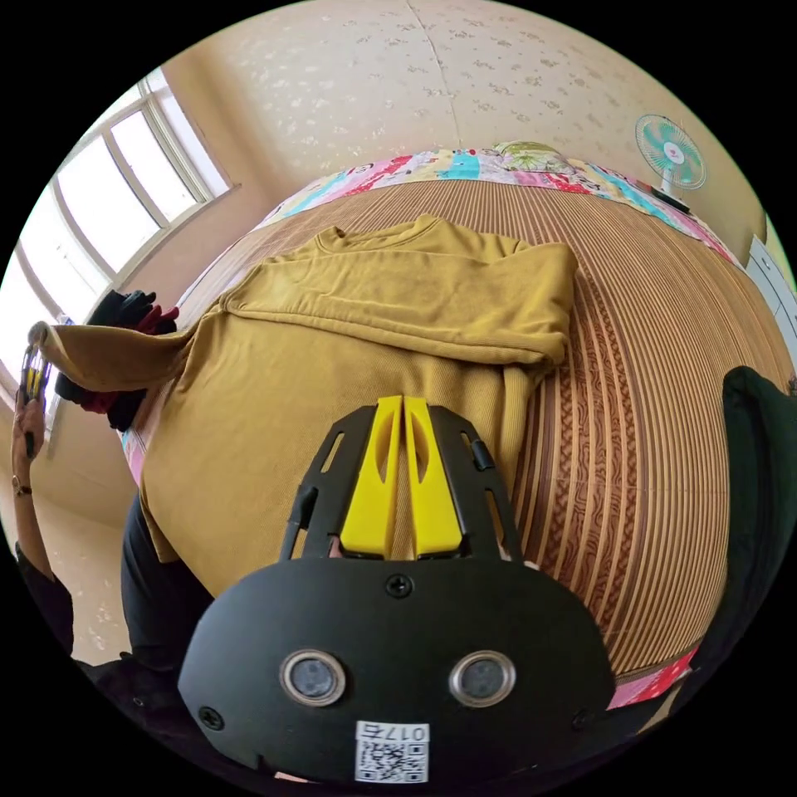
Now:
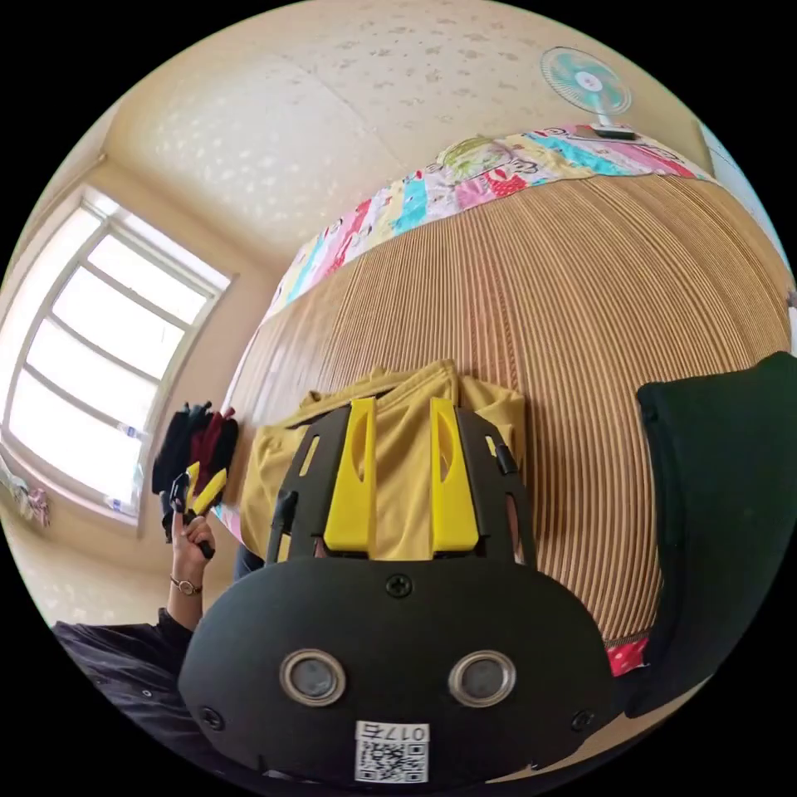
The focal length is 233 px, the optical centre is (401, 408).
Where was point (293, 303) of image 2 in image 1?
[292, 216]
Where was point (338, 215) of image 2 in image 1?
[370, 160]
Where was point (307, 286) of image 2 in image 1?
[315, 204]
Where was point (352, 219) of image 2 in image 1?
[385, 166]
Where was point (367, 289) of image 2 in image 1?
[399, 208]
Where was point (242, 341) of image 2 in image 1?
[214, 255]
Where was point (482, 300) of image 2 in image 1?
hidden
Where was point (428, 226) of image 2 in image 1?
[483, 183]
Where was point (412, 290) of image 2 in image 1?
[463, 218]
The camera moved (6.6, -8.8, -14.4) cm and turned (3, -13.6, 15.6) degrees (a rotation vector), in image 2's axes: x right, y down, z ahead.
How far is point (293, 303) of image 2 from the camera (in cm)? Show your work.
Same point in image 1: (292, 216)
Lens distortion: too large to triangulate
Estimated depth ≈ 88.1 cm
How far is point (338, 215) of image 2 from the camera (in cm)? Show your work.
Same point in image 1: (370, 160)
Lens distortion: too large to triangulate
Estimated depth ≈ 114.6 cm
